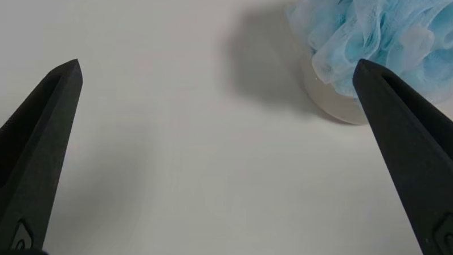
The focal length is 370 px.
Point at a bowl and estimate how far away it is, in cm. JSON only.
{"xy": [328, 100], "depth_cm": 32.1}
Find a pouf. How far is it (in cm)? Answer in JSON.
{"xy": [396, 15], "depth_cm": 23.6}
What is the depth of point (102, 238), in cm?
29.7
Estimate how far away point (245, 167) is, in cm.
32.5
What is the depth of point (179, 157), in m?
0.330
